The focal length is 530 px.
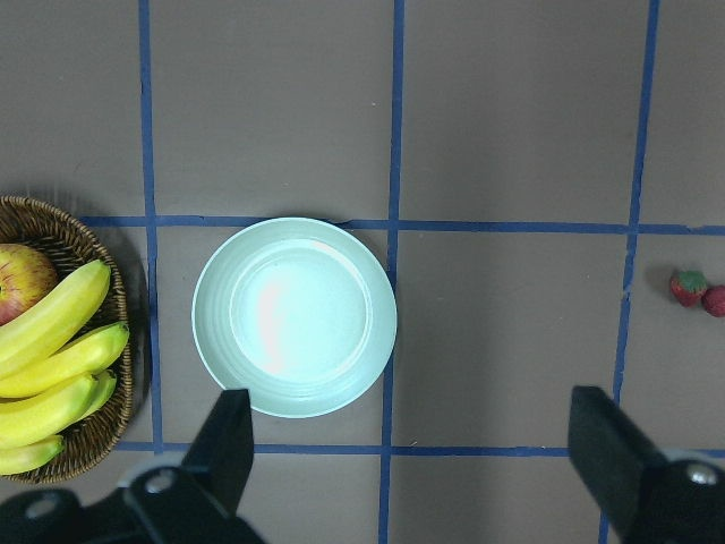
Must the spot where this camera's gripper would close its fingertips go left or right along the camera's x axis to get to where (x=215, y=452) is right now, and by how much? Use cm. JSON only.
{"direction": "left", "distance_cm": 4.5}

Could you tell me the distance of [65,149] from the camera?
1.667ft

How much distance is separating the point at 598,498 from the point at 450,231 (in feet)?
1.343

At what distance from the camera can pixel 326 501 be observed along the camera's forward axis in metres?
0.561

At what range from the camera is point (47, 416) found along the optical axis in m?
0.459

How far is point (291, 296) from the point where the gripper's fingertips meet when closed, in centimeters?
37.7

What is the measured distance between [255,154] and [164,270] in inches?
5.74

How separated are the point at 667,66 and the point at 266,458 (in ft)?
1.828

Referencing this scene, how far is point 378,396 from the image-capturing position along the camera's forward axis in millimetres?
546

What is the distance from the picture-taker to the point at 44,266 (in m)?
0.480

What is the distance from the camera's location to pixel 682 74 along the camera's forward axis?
1.659ft

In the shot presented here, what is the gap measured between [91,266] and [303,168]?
211 mm

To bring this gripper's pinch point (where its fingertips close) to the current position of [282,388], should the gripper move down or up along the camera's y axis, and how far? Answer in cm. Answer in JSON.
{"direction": "down", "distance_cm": 8.0}

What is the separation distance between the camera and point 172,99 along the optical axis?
1.651 ft

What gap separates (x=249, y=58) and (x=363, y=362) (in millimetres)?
311

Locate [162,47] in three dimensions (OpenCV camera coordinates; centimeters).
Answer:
(-19.6, -21.0, 49.7)

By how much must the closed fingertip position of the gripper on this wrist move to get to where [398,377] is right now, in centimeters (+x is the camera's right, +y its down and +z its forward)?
(1.6, 7.2, 38.4)

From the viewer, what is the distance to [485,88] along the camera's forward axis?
505 mm

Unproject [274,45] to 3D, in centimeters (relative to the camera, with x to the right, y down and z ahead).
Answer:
(-9.1, -21.1, 49.8)

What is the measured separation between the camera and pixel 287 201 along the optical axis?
20.38 inches

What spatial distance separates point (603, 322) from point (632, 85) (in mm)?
233

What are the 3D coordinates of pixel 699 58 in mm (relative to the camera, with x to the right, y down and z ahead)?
(314, -203, 504)
